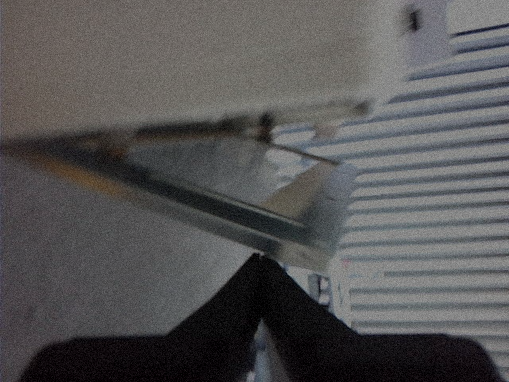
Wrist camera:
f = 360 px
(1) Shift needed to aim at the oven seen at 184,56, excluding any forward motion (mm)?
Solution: Left: 24 mm and up: 71 mm
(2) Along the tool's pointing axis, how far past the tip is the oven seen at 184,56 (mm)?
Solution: About 12 mm
